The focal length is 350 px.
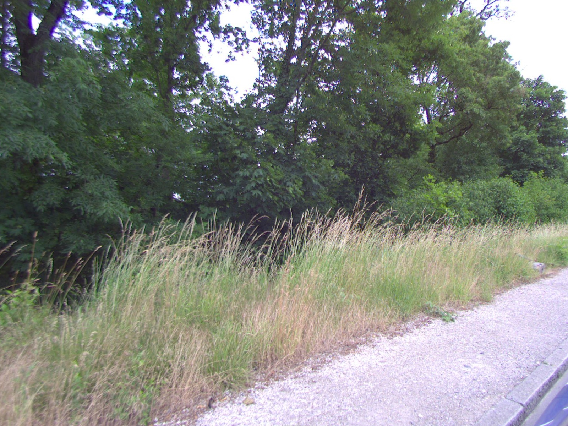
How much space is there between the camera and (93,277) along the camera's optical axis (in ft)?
31.1

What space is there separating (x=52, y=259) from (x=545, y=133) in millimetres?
28343

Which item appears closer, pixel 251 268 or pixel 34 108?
pixel 34 108

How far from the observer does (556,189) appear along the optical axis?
57.4 feet

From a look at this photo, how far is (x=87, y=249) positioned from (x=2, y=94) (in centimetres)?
289

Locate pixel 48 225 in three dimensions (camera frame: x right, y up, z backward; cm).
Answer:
(-452, -23, -692)

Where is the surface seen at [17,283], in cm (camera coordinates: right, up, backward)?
(-548, -140, -744)

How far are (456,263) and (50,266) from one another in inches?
324

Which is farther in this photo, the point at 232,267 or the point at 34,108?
the point at 232,267

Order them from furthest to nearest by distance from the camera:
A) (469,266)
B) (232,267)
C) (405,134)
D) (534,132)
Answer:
(534,132)
(405,134)
(232,267)
(469,266)

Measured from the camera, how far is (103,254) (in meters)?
7.32

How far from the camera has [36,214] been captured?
277 inches

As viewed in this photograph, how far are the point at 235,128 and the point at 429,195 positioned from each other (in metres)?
5.34

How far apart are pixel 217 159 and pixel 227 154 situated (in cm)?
141

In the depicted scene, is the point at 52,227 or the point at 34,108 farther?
the point at 52,227

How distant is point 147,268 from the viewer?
345 inches

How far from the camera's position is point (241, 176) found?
8.38 m

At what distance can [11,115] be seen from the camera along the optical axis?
481 cm

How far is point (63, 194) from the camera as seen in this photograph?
21.2ft

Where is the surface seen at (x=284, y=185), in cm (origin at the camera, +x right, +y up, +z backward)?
(1, 61, -830)

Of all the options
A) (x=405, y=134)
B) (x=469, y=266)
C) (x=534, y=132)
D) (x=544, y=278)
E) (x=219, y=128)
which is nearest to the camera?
(x=469, y=266)

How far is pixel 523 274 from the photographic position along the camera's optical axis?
23.9ft

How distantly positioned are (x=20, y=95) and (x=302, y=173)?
226 inches
